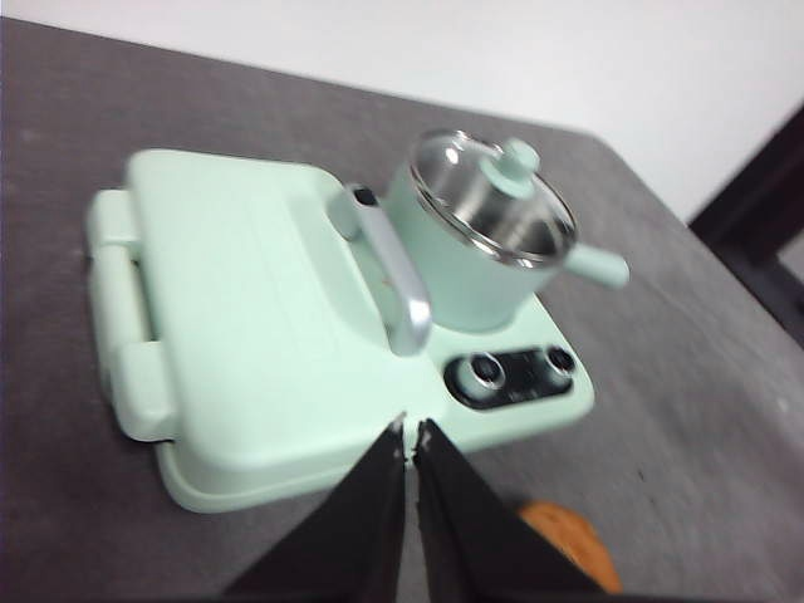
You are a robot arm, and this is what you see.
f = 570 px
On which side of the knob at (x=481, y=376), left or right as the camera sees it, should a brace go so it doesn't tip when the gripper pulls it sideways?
left

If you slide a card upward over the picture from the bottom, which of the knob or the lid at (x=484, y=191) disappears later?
the lid

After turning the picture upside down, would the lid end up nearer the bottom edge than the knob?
yes

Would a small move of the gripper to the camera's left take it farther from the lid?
yes

